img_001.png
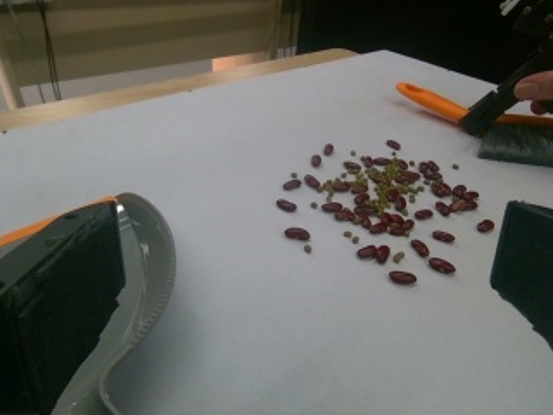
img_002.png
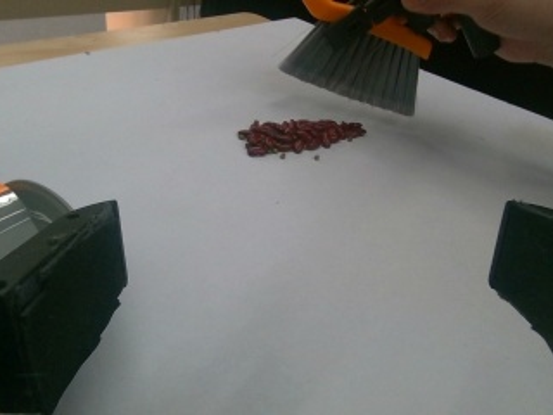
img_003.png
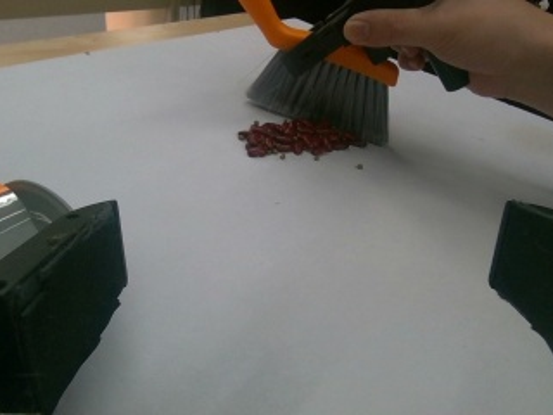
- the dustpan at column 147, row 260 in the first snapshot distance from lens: 8.6 in
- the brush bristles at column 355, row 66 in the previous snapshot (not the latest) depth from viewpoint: 14.1 in
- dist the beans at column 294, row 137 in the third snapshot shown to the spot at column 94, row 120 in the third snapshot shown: 6.7 in
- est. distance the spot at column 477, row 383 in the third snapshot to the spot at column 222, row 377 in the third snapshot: 5.1 in
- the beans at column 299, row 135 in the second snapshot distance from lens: 13.5 in
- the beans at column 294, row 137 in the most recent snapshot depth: 13.3 in
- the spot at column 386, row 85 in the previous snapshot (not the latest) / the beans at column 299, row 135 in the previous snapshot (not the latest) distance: 4.0 in
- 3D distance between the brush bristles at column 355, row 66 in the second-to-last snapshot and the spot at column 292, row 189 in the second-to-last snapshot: 6.1 in
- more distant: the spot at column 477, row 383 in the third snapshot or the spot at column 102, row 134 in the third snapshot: the spot at column 102, row 134 in the third snapshot
